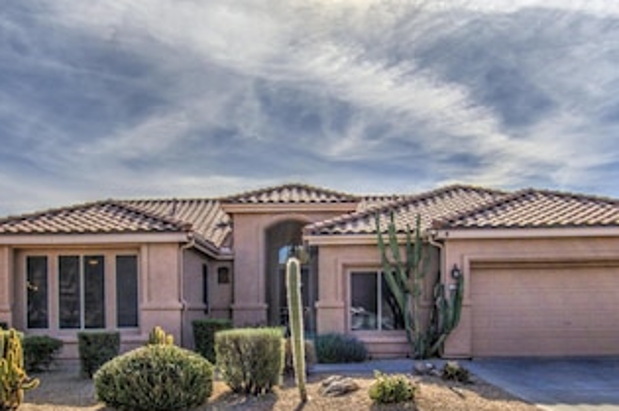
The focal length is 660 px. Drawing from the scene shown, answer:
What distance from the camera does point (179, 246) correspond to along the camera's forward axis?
17136mm

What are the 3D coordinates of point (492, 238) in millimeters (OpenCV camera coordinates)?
(4560, 856, 16517)

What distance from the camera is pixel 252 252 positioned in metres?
21.9

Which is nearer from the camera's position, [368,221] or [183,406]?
[183,406]

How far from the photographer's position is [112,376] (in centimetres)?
992

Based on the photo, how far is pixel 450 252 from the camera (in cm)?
1655

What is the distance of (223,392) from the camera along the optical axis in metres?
11.1

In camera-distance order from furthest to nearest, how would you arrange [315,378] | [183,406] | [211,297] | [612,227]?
[211,297]
[612,227]
[315,378]
[183,406]

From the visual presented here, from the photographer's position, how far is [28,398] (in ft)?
37.2

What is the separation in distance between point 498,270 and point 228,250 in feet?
31.0

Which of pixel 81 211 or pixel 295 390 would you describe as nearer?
pixel 295 390

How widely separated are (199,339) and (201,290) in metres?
3.95

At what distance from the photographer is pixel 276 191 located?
22423 millimetres

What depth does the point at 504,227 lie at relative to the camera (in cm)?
1639

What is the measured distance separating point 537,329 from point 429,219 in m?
4.13

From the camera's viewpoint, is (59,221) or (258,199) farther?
(258,199)

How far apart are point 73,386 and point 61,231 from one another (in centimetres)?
518

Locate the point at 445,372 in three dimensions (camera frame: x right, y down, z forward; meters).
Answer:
(2.59, 3.20, 12.54)

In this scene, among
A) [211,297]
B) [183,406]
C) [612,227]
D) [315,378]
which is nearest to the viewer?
[183,406]

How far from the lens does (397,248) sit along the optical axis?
1588 centimetres

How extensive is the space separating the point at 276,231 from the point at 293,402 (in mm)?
12845

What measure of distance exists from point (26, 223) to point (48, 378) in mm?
5134

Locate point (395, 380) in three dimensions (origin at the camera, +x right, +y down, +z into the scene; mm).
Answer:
(1330, 2707, 10111)
